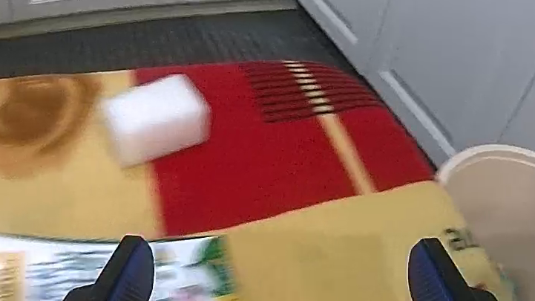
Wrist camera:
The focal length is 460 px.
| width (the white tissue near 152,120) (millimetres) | 62 |
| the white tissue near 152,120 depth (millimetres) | 264 |
